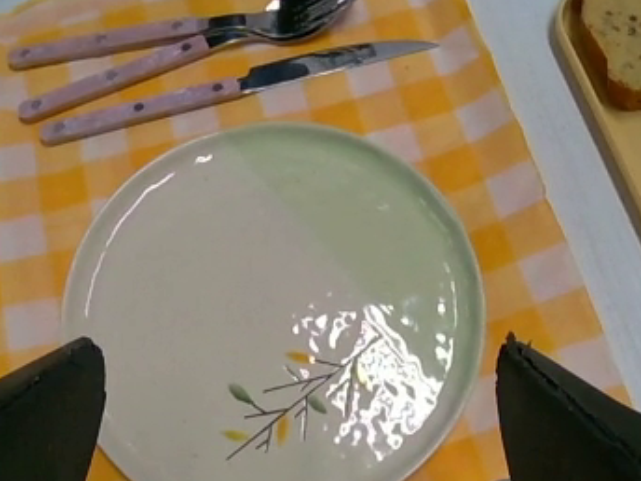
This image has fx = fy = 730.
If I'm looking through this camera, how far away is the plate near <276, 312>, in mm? Approximately 368mm
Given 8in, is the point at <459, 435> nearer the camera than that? No
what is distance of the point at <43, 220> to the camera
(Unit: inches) Approximately 15.5in
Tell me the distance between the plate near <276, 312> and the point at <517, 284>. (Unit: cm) Approximately 12.2cm
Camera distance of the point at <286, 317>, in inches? Approximately 14.4in
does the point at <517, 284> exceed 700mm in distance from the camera No
